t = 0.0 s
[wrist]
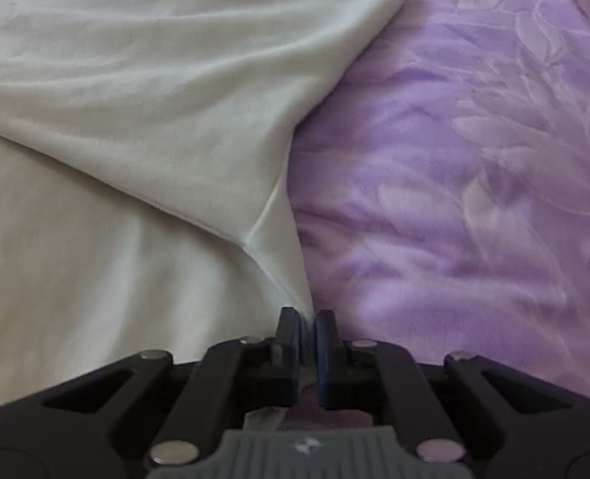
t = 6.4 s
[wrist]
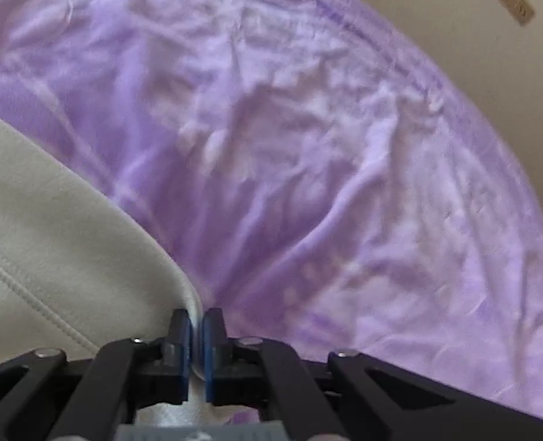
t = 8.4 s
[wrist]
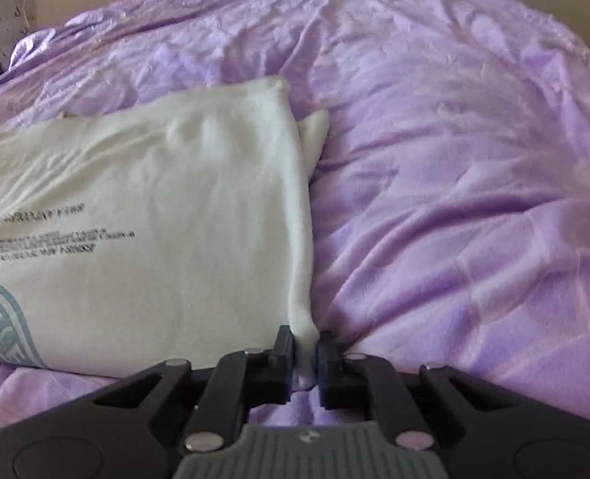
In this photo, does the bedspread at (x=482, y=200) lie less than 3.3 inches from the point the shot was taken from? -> no
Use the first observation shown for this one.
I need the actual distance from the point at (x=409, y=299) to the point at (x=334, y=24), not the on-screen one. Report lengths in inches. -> 7.2 inches
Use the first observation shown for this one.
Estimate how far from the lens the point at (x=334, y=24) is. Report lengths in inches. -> 9.9 inches
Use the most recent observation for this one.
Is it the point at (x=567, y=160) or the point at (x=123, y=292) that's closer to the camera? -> the point at (x=123, y=292)
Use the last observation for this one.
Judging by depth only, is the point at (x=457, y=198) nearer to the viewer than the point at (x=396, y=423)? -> no
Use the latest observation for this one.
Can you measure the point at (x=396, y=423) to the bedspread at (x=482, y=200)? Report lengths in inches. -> 5.5 inches
